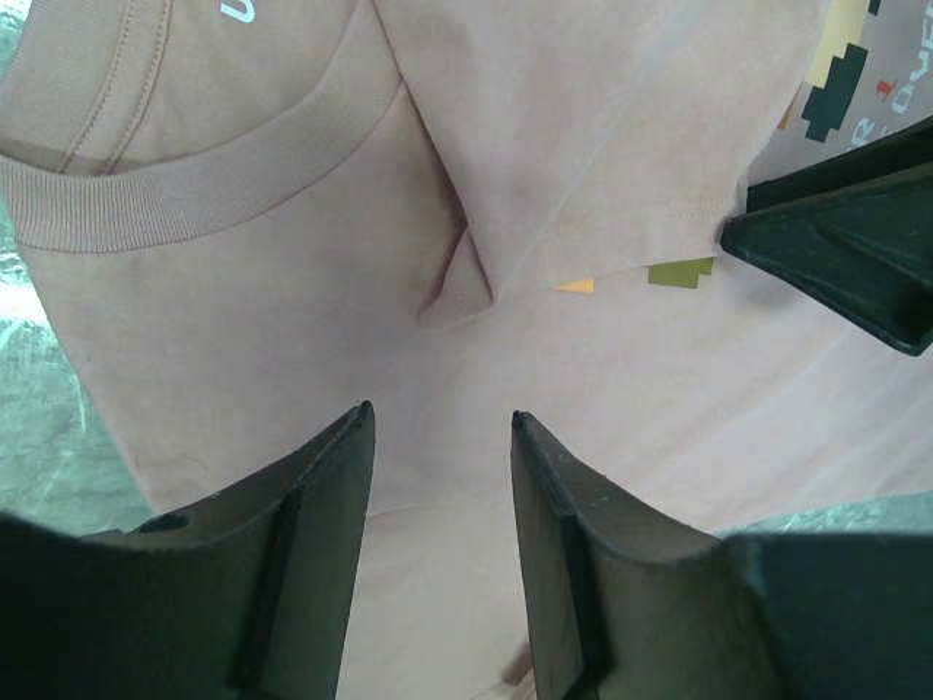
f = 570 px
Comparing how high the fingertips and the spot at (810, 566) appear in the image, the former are higher.
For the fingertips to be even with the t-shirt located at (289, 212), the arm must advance 7 cm.
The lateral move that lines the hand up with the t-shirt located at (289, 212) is 5 cm left.
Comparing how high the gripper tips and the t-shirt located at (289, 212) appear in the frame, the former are lower.
